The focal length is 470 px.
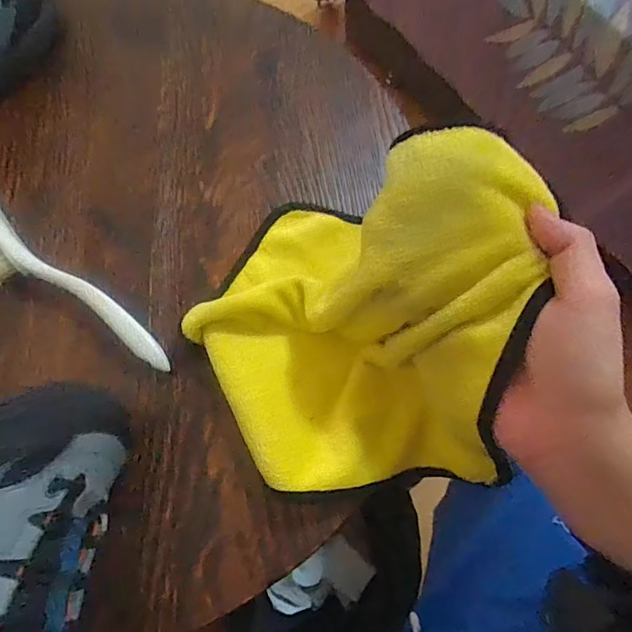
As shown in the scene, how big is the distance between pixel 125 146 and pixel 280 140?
0.14 metres

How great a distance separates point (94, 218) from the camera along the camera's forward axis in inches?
15.23

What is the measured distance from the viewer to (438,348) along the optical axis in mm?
268

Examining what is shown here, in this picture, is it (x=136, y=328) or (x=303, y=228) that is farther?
(x=303, y=228)

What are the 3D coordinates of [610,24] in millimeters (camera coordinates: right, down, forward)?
(421, -418, 670)

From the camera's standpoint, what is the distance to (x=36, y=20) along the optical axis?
42.1 centimetres

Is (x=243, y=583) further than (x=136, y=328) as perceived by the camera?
No

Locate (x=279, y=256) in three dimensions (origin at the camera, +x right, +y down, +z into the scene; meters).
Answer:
(-0.029, -0.047, 0.369)

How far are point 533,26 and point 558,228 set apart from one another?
0.72m

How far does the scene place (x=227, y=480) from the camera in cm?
32.6

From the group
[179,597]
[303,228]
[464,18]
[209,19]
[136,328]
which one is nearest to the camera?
[179,597]

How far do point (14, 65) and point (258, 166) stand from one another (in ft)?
0.77

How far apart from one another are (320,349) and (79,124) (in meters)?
0.30

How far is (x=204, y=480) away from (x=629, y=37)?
78.5 centimetres

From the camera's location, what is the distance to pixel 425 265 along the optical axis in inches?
10.05

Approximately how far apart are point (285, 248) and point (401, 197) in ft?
0.44

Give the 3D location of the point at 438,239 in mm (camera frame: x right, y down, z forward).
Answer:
(66, -41, 251)

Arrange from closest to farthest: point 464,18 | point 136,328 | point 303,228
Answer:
point 136,328 < point 303,228 < point 464,18

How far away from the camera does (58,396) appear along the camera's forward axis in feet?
0.89

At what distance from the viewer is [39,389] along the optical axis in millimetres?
269

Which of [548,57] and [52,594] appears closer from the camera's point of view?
[52,594]

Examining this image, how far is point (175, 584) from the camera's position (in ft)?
1.00

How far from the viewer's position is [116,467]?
0.28 metres
